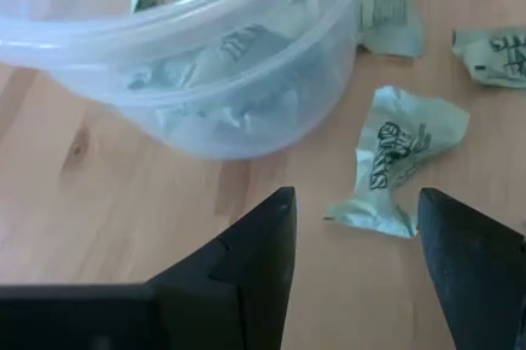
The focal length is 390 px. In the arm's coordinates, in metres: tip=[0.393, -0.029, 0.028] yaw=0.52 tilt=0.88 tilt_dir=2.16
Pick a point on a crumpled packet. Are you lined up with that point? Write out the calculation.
Crumpled packet: at (398, 151)
Where the gripper would land if it went straight down: (359, 222)
Offset right in the picture ≈ 0.014 m
Offset up in the picture ≈ 0.022 m
Picture right, in the arm's axes = (cos(yaw), sin(yaw)) = (cos(0.52), sin(0.52)) = (0.868, 0.497)
Picture up, in the arm's axes = (-sin(yaw), cos(yaw)) = (-0.497, 0.868)
Move = offset right × picture right + offset up × picture up = 0.014 × (0.868, 0.497) + 0.022 × (-0.497, 0.868) = (0.001, 0.026) m
Target = tip + move = (0.393, -0.029) + (0.001, 0.026) = (0.394, -0.003) m
Distance to move = √(0.001² + 0.026²) = 0.026 m
Lined up (within 0.02 m)? 0.026 ≥ 0.02, so no
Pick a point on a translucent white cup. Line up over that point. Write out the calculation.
Translucent white cup: at (176, 36)
Where the gripper would land if it went straight down: (359, 222)
Offset right in the picture ≈ -0.028 m
Offset up in the picture ≈ 0.006 m
Picture right, in the arm's axes = (cos(yaw), sin(yaw)) = (cos(0.52), sin(0.52)) = (0.868, 0.497)
Picture up, in the arm's axes = (-sin(yaw), cos(yaw)) = (-0.497, 0.868)
Move = offset right × picture right + offset up × picture up = -0.028 × (0.868, 0.497) + 0.006 × (-0.497, 0.868) = (-0.027, -0.009) m
Target = tip + move = (0.393, -0.029) + (-0.027, -0.009) = (0.366, -0.038) m
Distance to move = √((-0.027)² + (-0.009)²) = 0.028 m
Lined up before moving (within 0.02 m)? 0.028 ≥ 0.02, so no
